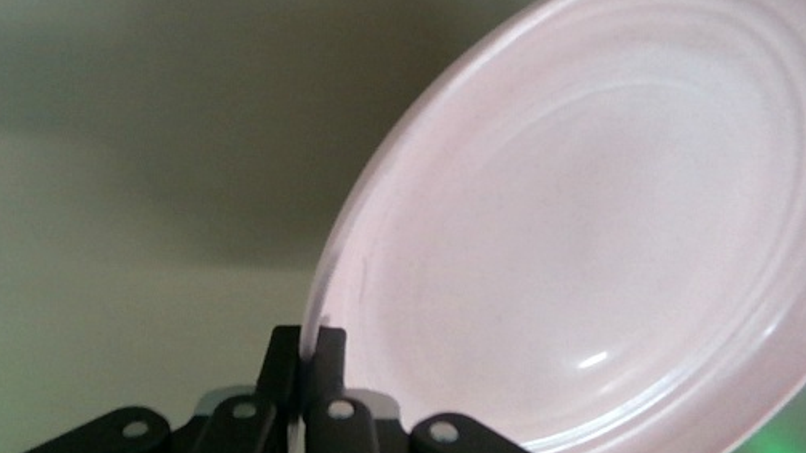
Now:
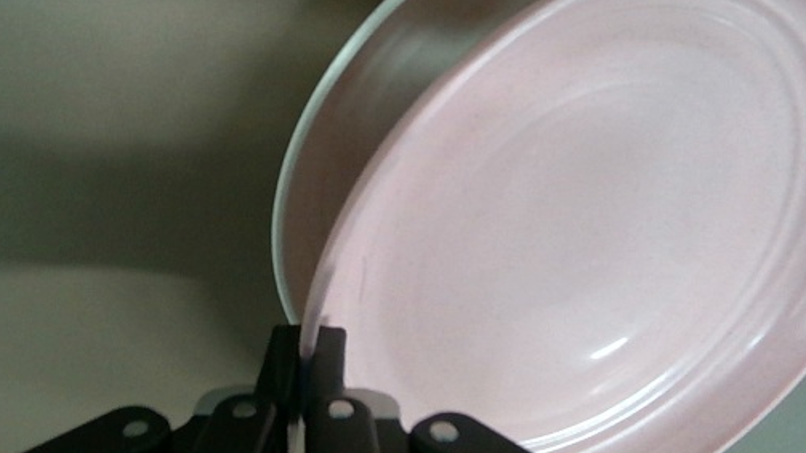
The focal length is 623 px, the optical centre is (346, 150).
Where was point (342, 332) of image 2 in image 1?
on the gripper
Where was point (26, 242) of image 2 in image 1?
hidden
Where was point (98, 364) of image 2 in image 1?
hidden
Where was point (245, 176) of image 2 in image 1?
hidden
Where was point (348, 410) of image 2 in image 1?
on the gripper
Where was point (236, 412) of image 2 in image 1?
on the gripper
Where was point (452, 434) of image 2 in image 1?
on the gripper
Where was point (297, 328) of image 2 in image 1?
on the gripper
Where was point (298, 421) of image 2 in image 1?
on the gripper
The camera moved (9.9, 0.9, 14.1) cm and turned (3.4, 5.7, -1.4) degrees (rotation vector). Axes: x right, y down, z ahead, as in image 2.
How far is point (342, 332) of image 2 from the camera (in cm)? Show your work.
Match in image 1: it moves with the camera, so can't triangulate
Estimated depth ~ 15.5 cm
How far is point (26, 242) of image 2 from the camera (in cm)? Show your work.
Match in image 1: hidden, so can't triangulate
Estimated depth ~ 17.9 cm
